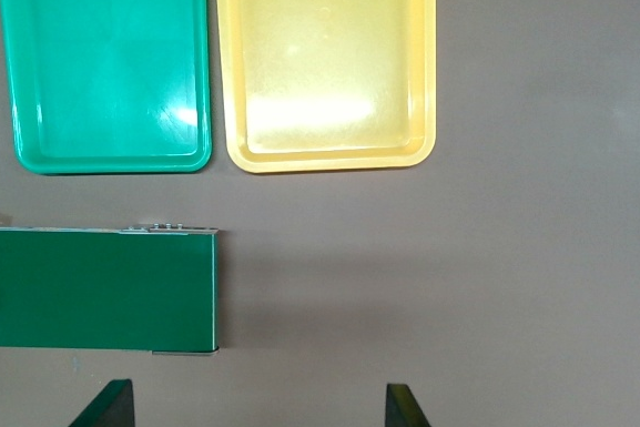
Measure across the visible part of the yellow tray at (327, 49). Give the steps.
Real size ≈ 26.7 cm
Edge pixels: (222, 70), (434, 70)
Size in the image = 434 - 222 = 212 px
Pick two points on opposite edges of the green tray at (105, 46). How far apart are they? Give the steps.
Real size ≈ 25.1 cm
Edge pixels: (8, 72), (207, 68)
Size in the image = √((207 - 8)² + (72 - 68)²) = 199 px
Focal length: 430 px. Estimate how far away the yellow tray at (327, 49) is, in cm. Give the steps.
Distance = focal length · real size / size in the image = 430 · 26.7 / 212 = 54.2 cm
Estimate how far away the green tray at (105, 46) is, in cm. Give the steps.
Distance = focal length · real size / size in the image = 430 · 25.1 / 199 = 54.2 cm
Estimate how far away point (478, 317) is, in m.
0.600
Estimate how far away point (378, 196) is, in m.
0.576
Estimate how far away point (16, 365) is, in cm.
61.1
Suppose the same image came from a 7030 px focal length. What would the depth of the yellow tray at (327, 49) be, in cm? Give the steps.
Distance = focal length · real size / size in the image = 7030 · 26.7 / 212 = 885.4 cm
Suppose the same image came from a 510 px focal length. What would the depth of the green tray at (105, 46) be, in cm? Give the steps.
Distance = focal length · real size / size in the image = 510 · 25.1 / 199 = 64.3 cm
